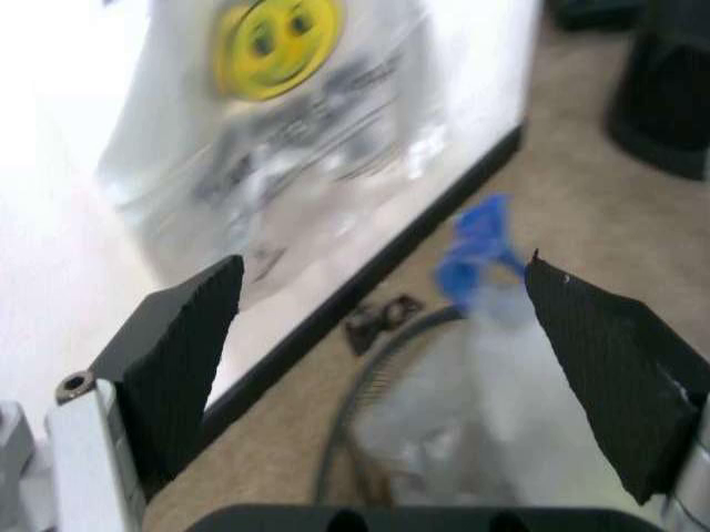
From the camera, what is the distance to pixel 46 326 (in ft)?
1.05

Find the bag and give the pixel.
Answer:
(487, 376)

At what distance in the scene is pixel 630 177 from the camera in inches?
26.12

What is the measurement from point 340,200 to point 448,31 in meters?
0.25

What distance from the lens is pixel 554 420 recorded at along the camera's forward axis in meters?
0.21

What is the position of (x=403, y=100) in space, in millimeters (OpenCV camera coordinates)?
(52, -133, 378)

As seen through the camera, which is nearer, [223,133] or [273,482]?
[223,133]

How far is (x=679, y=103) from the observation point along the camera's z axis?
23.66 inches

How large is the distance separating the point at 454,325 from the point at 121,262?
305 mm

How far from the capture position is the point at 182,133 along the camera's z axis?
28.2 cm

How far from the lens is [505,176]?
0.71 m

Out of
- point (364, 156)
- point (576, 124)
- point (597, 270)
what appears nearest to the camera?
point (364, 156)

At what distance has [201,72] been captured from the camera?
28.0 cm

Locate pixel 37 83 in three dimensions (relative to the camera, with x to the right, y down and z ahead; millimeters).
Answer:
(-224, -99, 253)

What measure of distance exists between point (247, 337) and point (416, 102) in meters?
0.31

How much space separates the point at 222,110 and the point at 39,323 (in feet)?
0.71

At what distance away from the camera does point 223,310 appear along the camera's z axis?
109mm

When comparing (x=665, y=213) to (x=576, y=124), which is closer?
(x=665, y=213)
